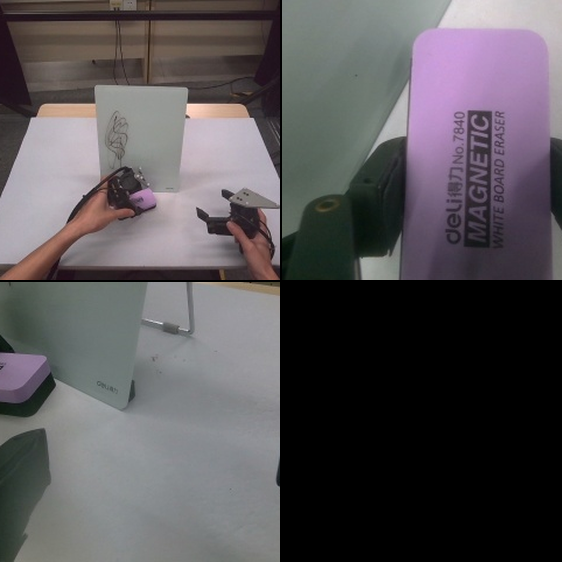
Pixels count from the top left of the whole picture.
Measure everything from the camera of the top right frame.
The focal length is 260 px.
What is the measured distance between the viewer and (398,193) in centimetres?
7.8

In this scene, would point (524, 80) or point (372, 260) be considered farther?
point (372, 260)

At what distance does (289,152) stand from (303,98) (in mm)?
19

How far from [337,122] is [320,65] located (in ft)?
0.074

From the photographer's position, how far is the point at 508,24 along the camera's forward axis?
0.399ft

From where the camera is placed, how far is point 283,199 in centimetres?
9.7

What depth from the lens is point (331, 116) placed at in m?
0.099

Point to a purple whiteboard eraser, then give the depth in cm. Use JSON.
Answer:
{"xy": [475, 152], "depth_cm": 7.8}

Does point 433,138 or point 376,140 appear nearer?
point 433,138

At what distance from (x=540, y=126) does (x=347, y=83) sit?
0.070m

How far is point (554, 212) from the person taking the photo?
79mm

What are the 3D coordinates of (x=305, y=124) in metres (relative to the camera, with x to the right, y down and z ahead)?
(-0.039, -0.005, 0.092)

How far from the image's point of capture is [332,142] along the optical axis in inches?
4.08

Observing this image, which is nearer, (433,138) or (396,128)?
(433,138)

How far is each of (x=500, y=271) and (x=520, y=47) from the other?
0.227 ft

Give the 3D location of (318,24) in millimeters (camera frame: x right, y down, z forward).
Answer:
(-31, -35, 82)

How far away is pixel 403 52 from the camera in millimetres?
115

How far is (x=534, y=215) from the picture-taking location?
7.4cm
